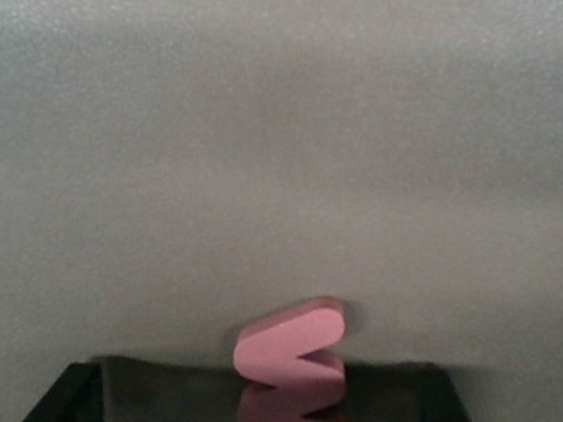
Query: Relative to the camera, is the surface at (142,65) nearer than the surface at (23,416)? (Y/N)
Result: Y
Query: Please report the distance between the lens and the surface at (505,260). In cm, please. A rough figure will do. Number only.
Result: 14
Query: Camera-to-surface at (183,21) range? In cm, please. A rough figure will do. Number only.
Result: 14
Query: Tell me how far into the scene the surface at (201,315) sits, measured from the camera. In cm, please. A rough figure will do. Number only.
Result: 15
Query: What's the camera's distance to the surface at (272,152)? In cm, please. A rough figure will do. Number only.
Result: 14
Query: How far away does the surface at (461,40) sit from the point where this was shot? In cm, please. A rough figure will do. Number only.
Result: 13
